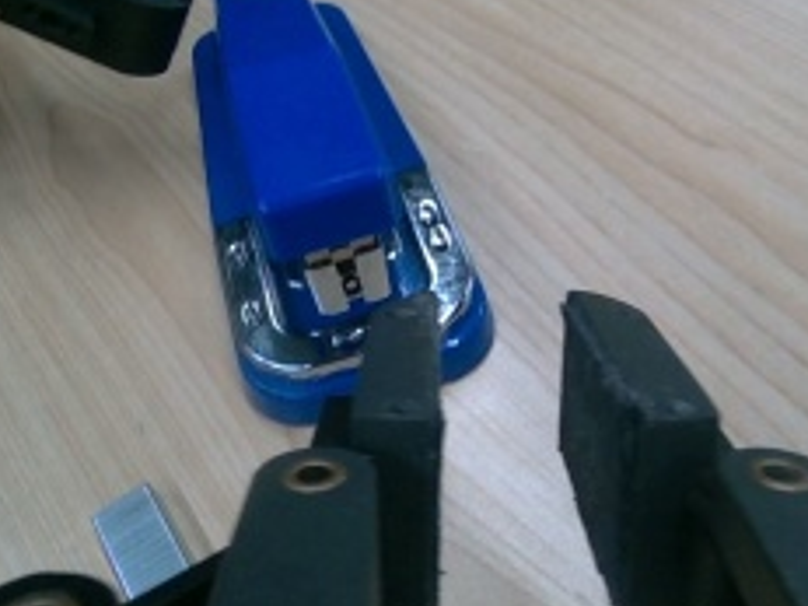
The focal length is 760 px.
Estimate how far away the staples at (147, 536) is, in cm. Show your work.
True span ~ 1.5 cm
Endpoints: (104, 558), (173, 524)
Span in the image = sqrt((173 - 104)**2 + (558 - 524)**2) = 77 px
Distance from the camera = focal length * true span / span in the image = 760 * 1.5 / 77 = 14.8 cm
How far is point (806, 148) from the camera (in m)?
0.201
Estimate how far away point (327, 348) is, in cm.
16.1
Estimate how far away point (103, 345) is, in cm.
18.5
